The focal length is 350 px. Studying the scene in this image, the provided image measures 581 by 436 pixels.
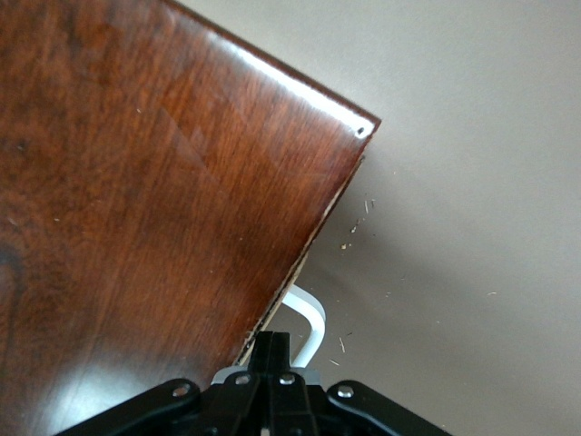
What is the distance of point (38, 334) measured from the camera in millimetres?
147

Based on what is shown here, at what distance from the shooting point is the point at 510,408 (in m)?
0.343

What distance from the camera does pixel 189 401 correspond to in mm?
107

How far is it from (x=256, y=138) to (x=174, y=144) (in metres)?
0.029

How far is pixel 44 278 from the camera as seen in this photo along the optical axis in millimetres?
140

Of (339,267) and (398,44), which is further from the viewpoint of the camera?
(339,267)

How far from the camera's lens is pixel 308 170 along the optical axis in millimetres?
116

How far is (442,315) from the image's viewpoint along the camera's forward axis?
33.4 cm

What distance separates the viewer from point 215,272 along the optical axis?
0.421 ft

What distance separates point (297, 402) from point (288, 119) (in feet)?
0.284

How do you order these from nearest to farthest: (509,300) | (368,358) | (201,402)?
(201,402) < (509,300) < (368,358)

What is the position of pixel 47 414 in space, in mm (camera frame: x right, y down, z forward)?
(-110, 86, 156)

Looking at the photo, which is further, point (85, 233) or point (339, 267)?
point (339, 267)

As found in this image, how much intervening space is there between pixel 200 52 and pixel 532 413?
424mm

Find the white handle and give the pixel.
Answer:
(310,320)

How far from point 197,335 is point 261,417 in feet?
0.125

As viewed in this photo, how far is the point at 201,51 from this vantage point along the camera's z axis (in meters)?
0.112

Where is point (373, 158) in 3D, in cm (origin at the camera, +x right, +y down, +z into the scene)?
(7.1, -5.6, 31.2)
